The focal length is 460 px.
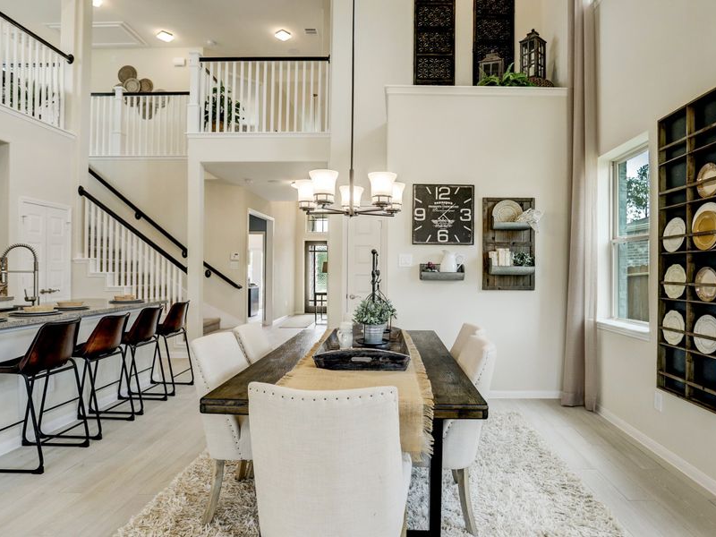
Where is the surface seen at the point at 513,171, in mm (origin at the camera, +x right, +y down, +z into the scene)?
(1436, -895, 4114)

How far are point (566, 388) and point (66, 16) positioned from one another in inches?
286

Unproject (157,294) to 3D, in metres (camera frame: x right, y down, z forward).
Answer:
(-2.65, 0.35, 6.31)

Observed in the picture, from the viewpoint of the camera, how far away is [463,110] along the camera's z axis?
13.7 feet

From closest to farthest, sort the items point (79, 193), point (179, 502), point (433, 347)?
point (179, 502) → point (433, 347) → point (79, 193)

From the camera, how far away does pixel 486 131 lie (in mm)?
4149

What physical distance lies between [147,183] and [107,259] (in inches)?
54.6

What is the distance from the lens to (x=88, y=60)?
245 inches

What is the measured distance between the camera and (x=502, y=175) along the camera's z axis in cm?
412

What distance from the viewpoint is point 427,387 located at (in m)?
1.84

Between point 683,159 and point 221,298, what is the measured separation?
707 centimetres

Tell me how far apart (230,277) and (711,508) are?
7302 mm

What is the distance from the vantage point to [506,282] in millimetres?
4085

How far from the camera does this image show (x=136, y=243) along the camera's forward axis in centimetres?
627

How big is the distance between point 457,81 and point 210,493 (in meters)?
4.80

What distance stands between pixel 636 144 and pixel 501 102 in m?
1.34

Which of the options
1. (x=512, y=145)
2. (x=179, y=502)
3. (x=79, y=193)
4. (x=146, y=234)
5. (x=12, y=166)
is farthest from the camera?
(x=146, y=234)

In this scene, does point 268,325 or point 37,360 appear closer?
point 37,360

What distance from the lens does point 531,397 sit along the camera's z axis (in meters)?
4.09

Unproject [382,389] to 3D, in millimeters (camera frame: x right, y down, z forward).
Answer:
(74, 352, 1325)

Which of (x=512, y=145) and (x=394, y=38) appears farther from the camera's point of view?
(x=394, y=38)

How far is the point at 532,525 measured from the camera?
204 cm

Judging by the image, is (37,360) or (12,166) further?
(12,166)
